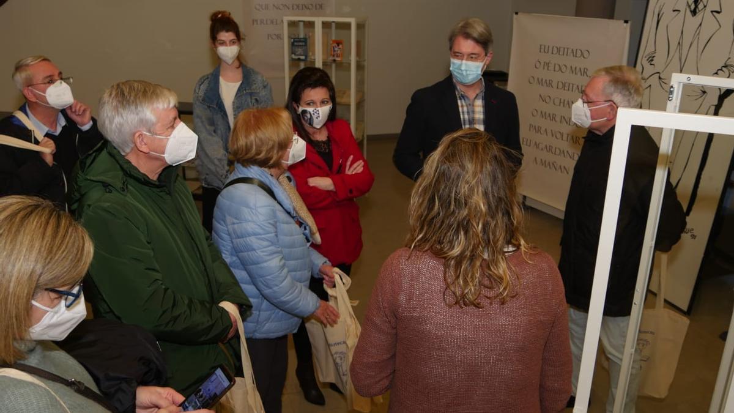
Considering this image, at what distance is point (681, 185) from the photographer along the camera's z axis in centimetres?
212

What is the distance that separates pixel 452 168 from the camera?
1523mm

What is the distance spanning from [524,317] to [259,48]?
6634mm

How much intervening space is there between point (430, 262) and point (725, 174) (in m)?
1.28

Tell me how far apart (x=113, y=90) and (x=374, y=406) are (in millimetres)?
2026

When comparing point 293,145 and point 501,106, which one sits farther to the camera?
point 501,106

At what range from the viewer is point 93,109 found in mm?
7191

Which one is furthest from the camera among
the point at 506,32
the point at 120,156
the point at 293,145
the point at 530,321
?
the point at 506,32

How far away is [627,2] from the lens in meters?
6.87

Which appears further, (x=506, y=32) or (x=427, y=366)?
(x=506, y=32)

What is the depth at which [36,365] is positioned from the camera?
133cm

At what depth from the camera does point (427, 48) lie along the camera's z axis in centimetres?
860

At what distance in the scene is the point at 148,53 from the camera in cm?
718

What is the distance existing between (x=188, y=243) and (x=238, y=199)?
0.29m

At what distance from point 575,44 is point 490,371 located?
4106 millimetres

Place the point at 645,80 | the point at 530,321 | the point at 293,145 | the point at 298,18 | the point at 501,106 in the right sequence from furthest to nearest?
the point at 298,18, the point at 645,80, the point at 501,106, the point at 293,145, the point at 530,321

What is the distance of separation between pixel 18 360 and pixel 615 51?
15.0 feet

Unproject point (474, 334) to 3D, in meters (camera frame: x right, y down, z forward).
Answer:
(0.27, 0.32, 1.50)

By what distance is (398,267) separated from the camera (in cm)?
154

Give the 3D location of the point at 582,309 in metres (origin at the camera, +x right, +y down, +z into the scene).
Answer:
(1.02, 0.49, 2.87)

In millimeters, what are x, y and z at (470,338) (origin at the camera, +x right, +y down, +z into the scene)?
(256, 327, 1507)

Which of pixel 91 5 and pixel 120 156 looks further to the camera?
pixel 91 5

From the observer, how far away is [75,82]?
7.06m
